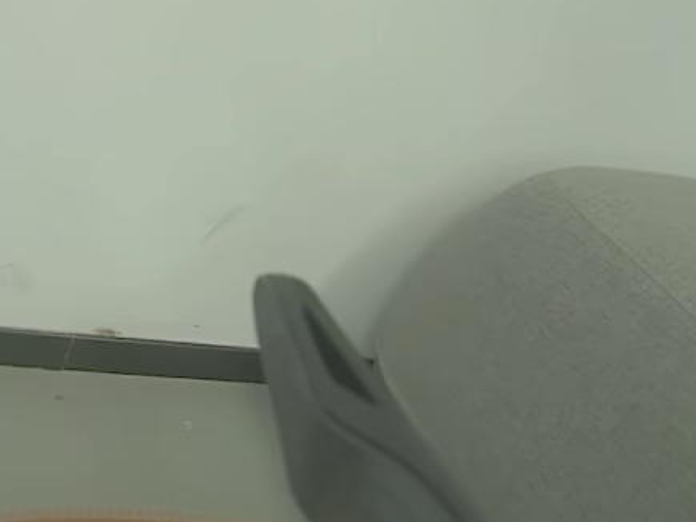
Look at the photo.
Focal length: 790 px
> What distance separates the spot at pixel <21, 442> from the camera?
The camera is 618mm from the spot at pixel <21, 442>.
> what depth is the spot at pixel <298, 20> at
572mm, roughly.
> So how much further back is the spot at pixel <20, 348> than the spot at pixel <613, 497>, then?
It's 120mm deeper.
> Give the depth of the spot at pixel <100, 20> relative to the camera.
Looks like 510mm.
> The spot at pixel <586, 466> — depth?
569mm from the camera.
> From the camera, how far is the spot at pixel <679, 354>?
I'd estimate 553mm.
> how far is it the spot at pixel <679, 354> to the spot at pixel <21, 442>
I'd say 470mm.
